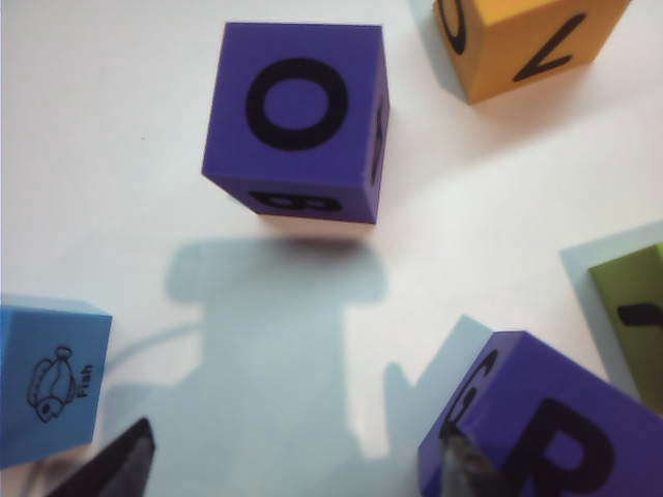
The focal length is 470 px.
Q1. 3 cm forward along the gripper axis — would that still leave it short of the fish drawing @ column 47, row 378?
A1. Yes

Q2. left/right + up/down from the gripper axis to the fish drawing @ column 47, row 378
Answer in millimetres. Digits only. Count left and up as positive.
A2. (91, -37)

